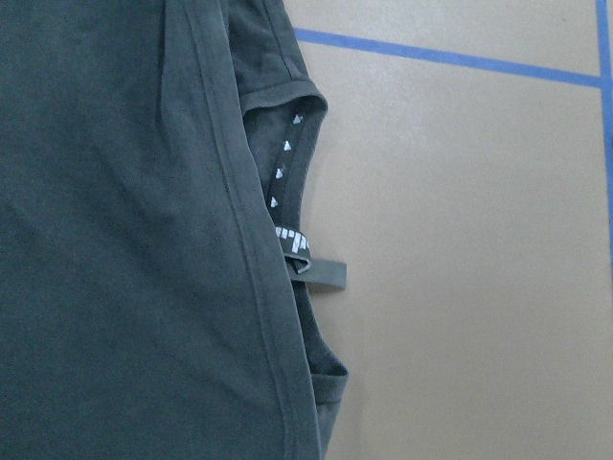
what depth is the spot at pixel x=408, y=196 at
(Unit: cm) 31cm.
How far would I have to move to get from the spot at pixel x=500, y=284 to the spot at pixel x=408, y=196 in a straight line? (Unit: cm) 9cm.
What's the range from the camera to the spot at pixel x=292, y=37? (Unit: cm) 32cm.
